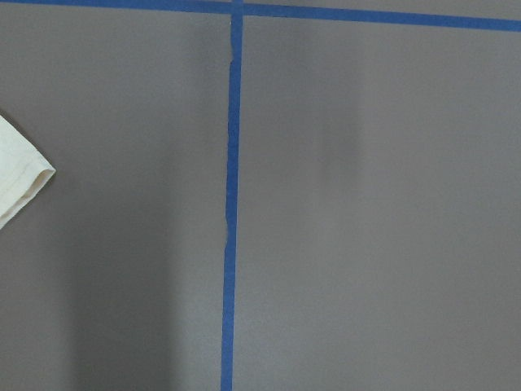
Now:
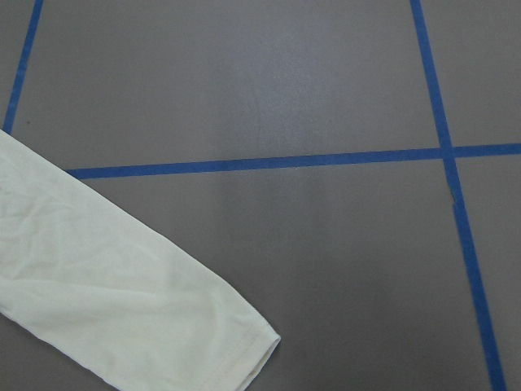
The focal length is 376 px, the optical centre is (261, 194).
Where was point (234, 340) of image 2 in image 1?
[9, 168]
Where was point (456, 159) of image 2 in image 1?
[243, 16]
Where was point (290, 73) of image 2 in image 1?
out of view
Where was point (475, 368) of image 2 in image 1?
[217, 202]
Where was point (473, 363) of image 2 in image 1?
[216, 199]
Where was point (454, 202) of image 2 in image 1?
[232, 60]
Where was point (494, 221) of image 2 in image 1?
[263, 82]
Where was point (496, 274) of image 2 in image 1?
[253, 130]
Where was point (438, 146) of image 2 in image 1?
[229, 1]
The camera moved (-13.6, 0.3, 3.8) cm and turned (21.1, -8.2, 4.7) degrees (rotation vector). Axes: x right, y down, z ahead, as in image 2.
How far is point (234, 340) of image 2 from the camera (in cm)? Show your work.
Match in image 1: (9, 168)
Lens distortion: small
Without the rotation = (9, 168) rotated by (-21.1, 8.2, -4.7) degrees = (75, 325)
Disparity in x = 75 − 234 = -159 px
Pixels from centre = 75 − 261 = -186 px
Depth = (focal length × move right − pixels from centre × move ahead) / disparity = (376 × (-13.6) − (-186) × 3.8) / (-159) = (-5113.6 − (-706.8)) / (-159) = -4406.8 / (-159) = 27.7 cm
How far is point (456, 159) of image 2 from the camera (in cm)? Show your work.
Match in image 1: (243, 16)
Lens distortion: small
Without the rotation = (243, 16) rotated by (-21.1, 8.2, -4.7) degrees = (289, 166)
Disparity in x = 289 − 456 = -167 px
Pixels from centre = 289 − 261 = 28 px
Depth = (focal length × move right − pixels from centre × move ahead) / disparity = (376 × (-13.6) − 28 × 3.8) / (-167) = (-5113.6 − 106.4) / (-167) = -5220 / (-167) = 31.3 cm
